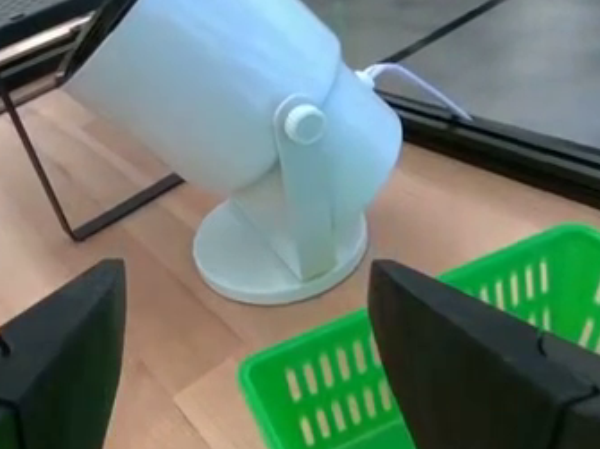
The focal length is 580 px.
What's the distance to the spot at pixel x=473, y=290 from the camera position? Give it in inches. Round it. I'd estimate 10 in.
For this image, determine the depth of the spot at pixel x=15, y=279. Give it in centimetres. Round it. Its depth is about 37 cm.
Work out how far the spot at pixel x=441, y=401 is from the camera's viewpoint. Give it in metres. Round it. Roughly 0.09 m from the viewpoint.
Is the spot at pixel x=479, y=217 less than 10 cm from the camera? No
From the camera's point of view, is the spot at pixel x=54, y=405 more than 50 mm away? Yes
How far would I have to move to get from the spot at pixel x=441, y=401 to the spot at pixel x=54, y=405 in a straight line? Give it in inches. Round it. Approximately 2 in.
